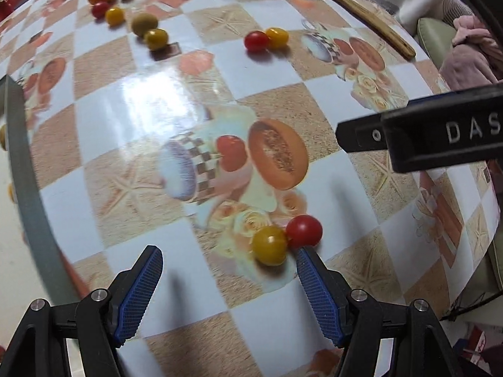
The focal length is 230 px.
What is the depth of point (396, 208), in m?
0.15
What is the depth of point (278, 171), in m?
0.15
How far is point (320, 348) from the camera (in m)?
0.13
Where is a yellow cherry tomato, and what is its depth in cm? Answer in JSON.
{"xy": [269, 245], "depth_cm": 12.5}
